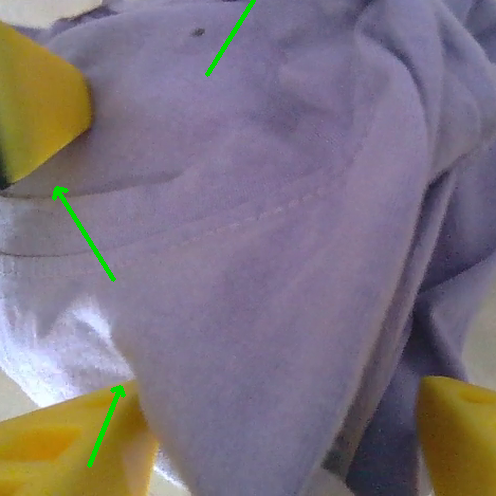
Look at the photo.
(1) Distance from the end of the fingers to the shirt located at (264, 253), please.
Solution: 3.7 centimetres
